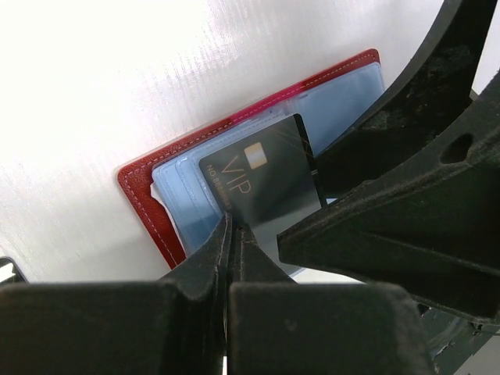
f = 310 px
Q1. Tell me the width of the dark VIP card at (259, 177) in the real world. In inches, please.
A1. 2.1 in

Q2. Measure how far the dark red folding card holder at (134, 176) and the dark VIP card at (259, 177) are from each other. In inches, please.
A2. 2.3 in

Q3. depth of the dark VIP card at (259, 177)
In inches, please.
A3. 5.9 in

